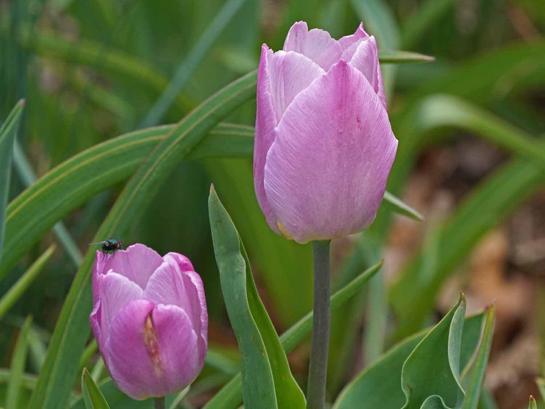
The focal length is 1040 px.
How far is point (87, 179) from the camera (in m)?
0.369
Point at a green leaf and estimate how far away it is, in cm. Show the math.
Position in the image: (403, 57)
Endpoints: (378, 56), (435, 58)
Size in pixels = √((435 - 378)² + (58 - 56)²) = 57 px
Physical size ≈ 2.1 cm
Depth = focal length × physical size / size in pixels = 1040 × 2.1 / 57 = 38.3 cm
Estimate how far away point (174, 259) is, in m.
0.299
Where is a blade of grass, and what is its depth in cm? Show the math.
Position in the image: (59, 225)
Endpoints: (15, 141), (79, 264)
Size in pixels = √((79 - 15)² + (264 - 141)²) = 139 px
Physical size ≈ 5.9 cm
Depth = focal length × physical size / size in pixels = 1040 × 5.9 / 139 = 44.1 cm
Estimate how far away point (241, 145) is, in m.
0.391
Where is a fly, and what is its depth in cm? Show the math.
Position in the image: (109, 246)
Endpoints: (89, 245), (122, 245)
Size in pixels = 122 - 89 = 33 px
Physical size ≈ 1.0 cm
Depth = focal length × physical size / size in pixels = 1040 × 1.0 / 33 = 31.5 cm
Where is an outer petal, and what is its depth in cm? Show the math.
Position in the image: (263, 136)
Endpoints: (263, 44), (274, 231)
Size in pixels = √((274 - 263)² + (231 - 44)²) = 187 px
Physical size ≈ 5.3 cm
Depth = focal length × physical size / size in pixels = 1040 × 5.3 / 187 = 29.5 cm
